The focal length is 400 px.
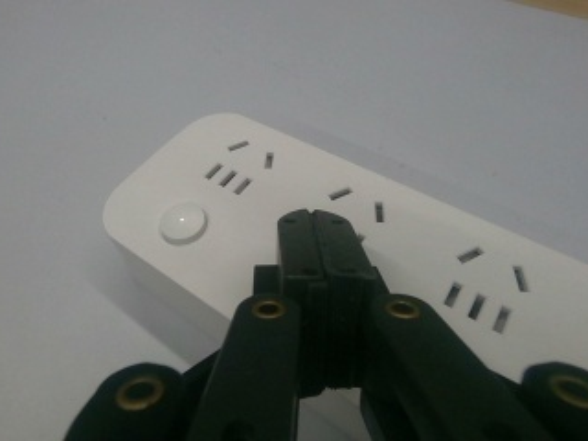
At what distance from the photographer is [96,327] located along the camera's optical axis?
0.137 metres

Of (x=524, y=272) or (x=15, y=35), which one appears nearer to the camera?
(x=524, y=272)

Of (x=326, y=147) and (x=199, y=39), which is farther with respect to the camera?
(x=199, y=39)

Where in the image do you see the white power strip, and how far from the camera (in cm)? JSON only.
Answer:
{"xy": [392, 248], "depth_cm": 12.0}

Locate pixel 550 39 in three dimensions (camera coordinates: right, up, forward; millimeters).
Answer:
(145, 103, 236)

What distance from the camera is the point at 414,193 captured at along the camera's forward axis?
132 millimetres

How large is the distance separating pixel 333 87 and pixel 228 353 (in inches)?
7.17

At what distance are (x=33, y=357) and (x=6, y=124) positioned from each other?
0.138 meters

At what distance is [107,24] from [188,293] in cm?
23.2

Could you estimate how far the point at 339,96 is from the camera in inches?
8.26

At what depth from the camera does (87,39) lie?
250 millimetres

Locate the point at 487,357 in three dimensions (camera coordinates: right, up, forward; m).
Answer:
(0.048, -0.034, 0.102)

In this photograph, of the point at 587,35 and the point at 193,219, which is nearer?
the point at 193,219

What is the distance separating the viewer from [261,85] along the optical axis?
0.711ft

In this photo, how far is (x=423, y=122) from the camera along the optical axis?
197 millimetres

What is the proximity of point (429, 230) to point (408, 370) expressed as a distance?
0.072 m

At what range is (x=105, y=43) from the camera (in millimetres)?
247

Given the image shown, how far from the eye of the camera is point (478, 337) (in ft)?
0.342
